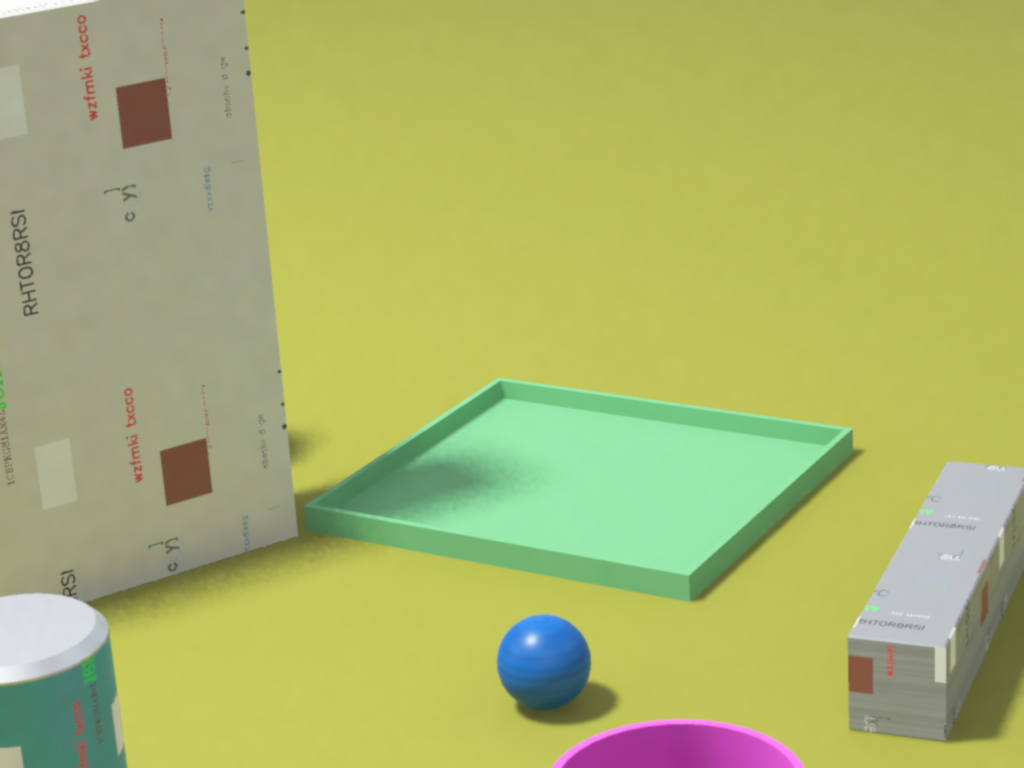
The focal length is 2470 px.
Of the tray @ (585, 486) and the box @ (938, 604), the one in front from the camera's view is the box.
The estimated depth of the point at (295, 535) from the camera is 122.3 centimetres.
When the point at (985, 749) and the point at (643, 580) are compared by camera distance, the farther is the point at (643, 580).
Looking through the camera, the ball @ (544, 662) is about 101.7 centimetres away.
